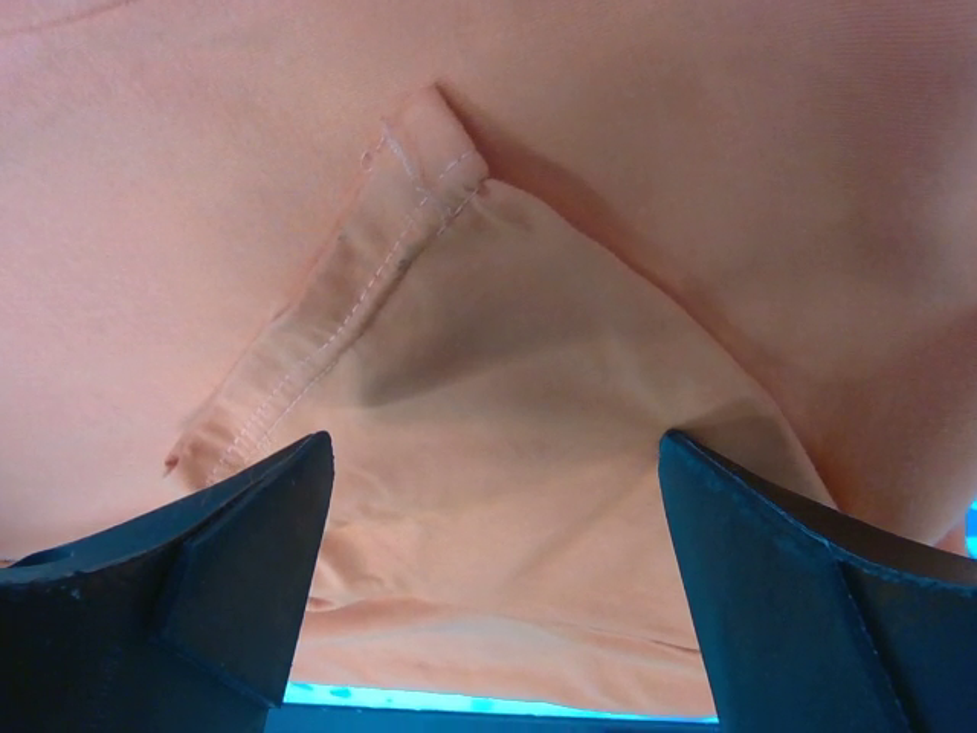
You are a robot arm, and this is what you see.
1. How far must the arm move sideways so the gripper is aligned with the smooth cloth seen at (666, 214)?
About 3.2 centimeters to the right, I think.
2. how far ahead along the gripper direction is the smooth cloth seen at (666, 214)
Approximately 1.3 centimeters.
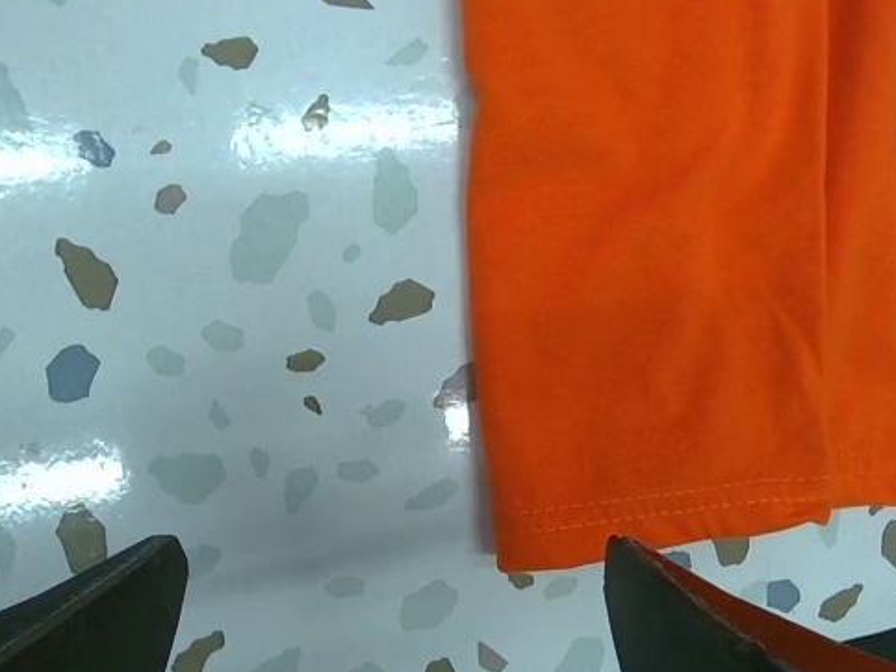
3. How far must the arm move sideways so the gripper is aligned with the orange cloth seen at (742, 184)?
About 10.0 centimeters to the right, I think.
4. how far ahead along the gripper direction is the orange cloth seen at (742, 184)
Approximately 11.3 centimeters.
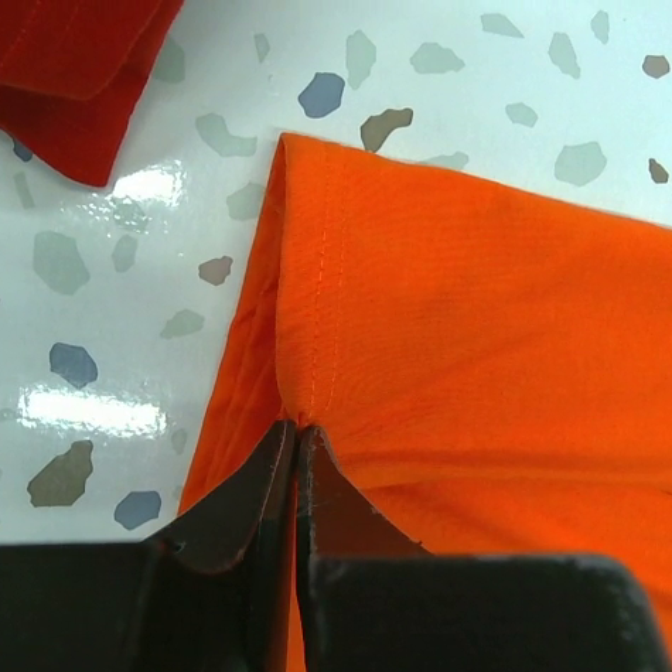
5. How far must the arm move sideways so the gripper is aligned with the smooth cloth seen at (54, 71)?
About 4.7 centimeters to the left, I think.
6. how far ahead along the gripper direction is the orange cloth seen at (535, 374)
Approximately 2.9 centimeters.
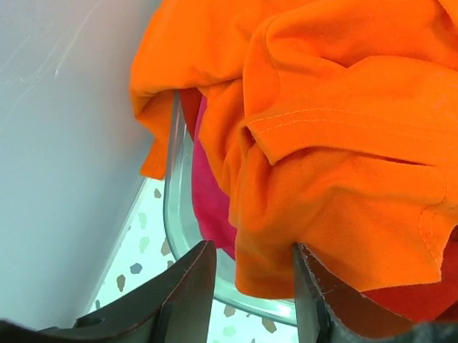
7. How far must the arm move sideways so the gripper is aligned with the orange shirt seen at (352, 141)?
About 3.9 centimeters to the right, I think.
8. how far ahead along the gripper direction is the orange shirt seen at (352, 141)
Approximately 2.5 centimeters.
